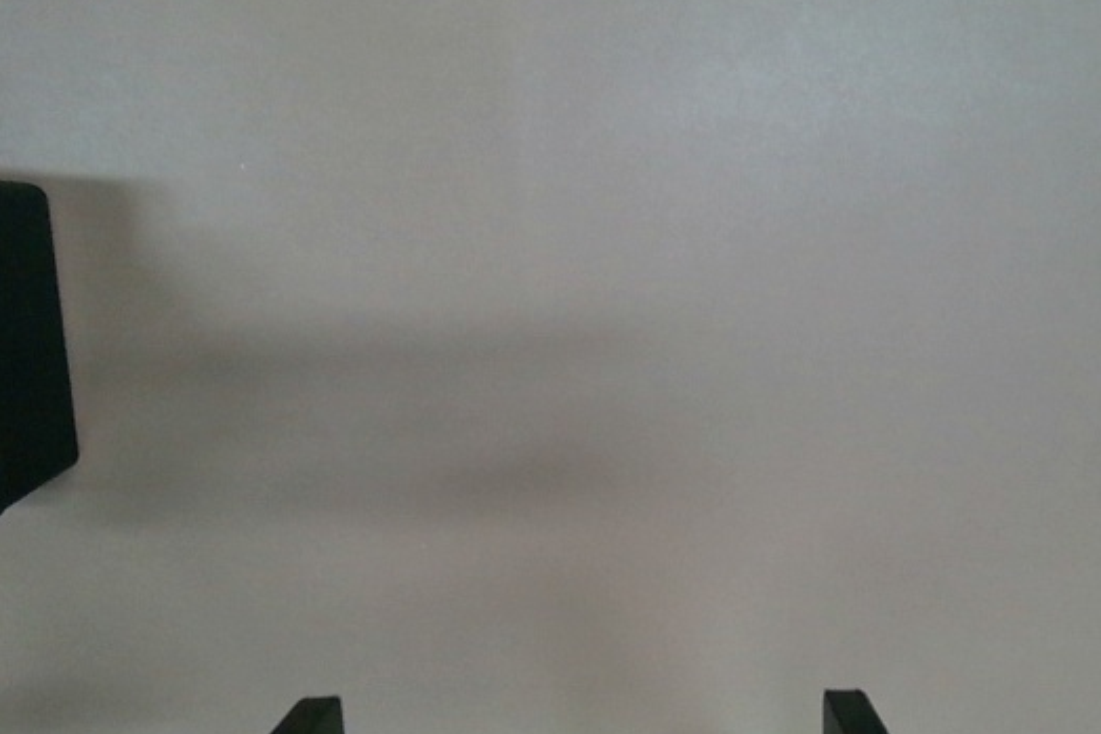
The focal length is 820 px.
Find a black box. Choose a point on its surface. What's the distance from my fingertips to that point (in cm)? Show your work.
Where the fingertips would meet: pixel (586, 707), depth: about 16.4 cm
Black box: pixel (19, 444), depth: about 56.4 cm
Forward = object depth - fingertip depth = 56.4 - 16.4 = 40.0 cm
Right of the fingertips: about -42.4 cm
Down from the fingertips: about -3.6 cm
Total distance = sqrt(forward^2 + right^2 + down^2) = sqrt(40.0^2 + (-42.4)^2 + (-3.6)^2) = 58.4 cm
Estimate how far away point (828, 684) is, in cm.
69.1
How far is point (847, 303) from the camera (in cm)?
60.4
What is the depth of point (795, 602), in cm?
67.1
